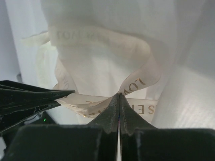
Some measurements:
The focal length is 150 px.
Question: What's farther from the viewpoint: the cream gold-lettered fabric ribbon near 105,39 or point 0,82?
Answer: The cream gold-lettered fabric ribbon near 105,39

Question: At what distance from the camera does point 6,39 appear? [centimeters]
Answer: About 60.6 centimeters

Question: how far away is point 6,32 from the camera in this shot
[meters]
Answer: About 0.594 meters

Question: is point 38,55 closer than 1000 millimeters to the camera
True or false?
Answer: True

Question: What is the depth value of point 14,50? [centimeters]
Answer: About 64.5 centimeters

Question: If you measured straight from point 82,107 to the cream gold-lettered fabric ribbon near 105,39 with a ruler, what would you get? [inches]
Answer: About 4.5 inches

